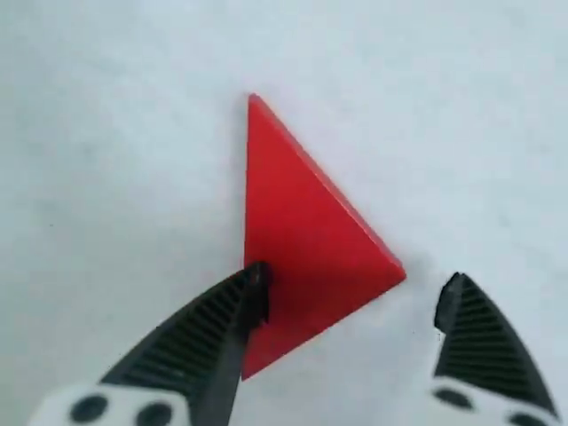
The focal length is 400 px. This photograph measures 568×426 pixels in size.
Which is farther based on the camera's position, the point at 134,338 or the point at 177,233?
the point at 134,338

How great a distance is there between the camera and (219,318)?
98mm

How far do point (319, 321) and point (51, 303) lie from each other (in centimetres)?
9.3

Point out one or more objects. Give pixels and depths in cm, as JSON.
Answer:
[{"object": "red triangle", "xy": [302, 240], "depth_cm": 11.6}]

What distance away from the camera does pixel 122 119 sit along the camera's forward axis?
108 mm

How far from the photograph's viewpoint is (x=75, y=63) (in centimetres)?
10.2

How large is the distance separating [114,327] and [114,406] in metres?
0.078

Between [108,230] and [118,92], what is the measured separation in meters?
0.043

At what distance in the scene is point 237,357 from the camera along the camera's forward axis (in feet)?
0.333

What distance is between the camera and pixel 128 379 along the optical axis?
80 mm

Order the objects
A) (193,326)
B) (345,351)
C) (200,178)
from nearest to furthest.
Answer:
(193,326) → (200,178) → (345,351)

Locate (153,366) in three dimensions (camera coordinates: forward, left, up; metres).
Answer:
(0.083, 0.029, -0.032)

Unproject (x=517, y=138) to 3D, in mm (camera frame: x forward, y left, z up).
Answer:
(105, -59, 19)

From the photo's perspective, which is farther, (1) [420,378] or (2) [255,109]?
(1) [420,378]

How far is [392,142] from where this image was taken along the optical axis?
4.22 inches

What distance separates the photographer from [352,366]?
145mm

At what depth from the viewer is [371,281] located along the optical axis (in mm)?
119

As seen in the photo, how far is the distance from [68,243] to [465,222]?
0.400ft
